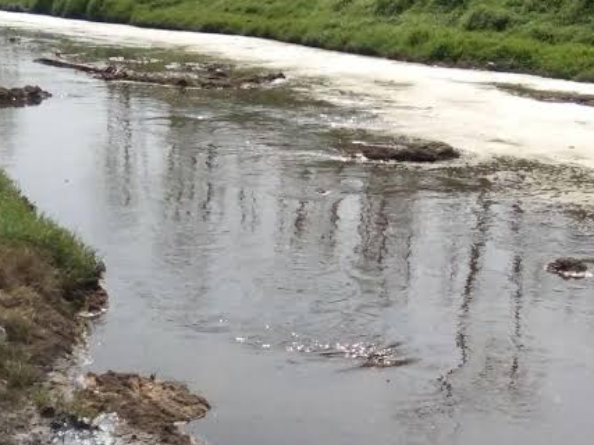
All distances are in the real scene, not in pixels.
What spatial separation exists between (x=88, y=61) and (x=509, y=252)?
17855mm

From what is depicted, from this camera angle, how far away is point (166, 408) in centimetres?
722

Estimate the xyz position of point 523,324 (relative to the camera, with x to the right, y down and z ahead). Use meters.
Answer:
(2.04, 0.92, 9.12)

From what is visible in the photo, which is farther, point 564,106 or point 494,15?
point 494,15

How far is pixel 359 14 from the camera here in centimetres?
3247

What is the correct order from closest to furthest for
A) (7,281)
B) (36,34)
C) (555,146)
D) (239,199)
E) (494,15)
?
(7,281) → (239,199) → (555,146) → (494,15) → (36,34)

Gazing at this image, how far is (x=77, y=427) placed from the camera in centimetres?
664

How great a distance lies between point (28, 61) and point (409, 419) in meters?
21.5

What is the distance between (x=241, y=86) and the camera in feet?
73.6

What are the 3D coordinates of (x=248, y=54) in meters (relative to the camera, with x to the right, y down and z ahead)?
(-1.40, -4.80, 28.94)

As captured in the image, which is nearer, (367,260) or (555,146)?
(367,260)

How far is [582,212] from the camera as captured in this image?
41.6 feet

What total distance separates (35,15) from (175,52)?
1659cm

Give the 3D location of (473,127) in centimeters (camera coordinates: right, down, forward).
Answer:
(313, -169, 1800)

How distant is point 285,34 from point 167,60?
266 inches

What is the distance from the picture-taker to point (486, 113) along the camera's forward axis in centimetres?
1950

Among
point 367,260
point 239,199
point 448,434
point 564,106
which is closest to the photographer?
point 448,434

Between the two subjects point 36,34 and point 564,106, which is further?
point 36,34

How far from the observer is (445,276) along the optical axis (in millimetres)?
10321

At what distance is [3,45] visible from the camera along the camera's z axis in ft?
101

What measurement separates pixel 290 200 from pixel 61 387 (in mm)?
6022

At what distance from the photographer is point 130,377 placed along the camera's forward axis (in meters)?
7.56

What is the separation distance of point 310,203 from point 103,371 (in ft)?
17.9
